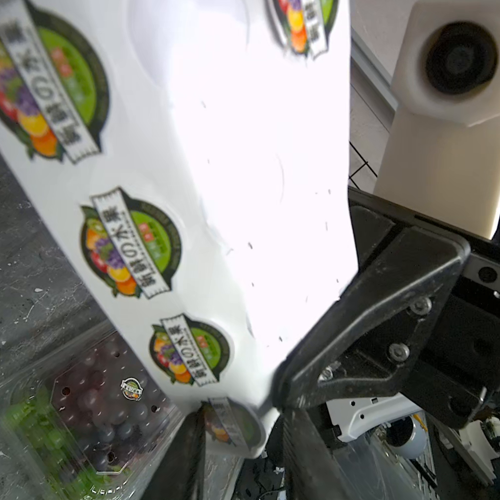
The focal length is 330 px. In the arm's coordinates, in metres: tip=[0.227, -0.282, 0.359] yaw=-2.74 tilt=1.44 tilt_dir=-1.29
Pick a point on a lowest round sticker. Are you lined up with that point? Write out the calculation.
Lowest round sticker: at (227, 423)
Where the gripper would land, going straight down: (245, 431)
Gap right in the picture ≈ -0.007 m
Gap up in the picture ≈ -0.001 m
Picture right, in the arm's axes = (cos(yaw), sin(yaw)) = (cos(-2.74), sin(-2.74)) = (-0.920, -0.391)
Picture up, in the arm's axes = (-sin(yaw), cos(yaw)) = (0.391, -0.920)
Move = gap right × picture right + gap up × picture up = -0.007 × (-0.920, -0.391) + (-0.001) × (0.391, -0.920) = (0.006, 0.004) m
Goal = tip + move = (0.227, -0.282) + (0.006, 0.004) = (0.233, -0.278) m
Length of the move = √(0.006² + 0.004²) = 0.007 m
Lined up (within 0.02 m)? 0.007 < 0.02, so yes
